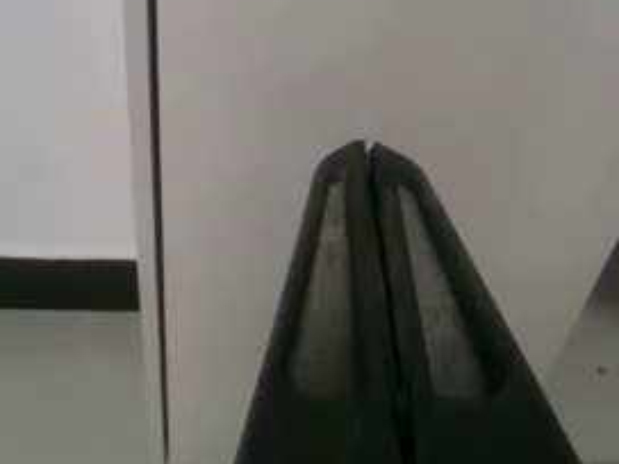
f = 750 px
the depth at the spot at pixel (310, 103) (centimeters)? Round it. around 32 cm
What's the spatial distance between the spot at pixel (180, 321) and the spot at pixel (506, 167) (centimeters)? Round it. around 19 cm
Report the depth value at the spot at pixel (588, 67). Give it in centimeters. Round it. around 32 cm
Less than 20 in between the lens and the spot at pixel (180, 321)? yes
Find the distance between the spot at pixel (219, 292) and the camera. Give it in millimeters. around 390 mm
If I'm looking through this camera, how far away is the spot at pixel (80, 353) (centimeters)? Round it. around 76 cm
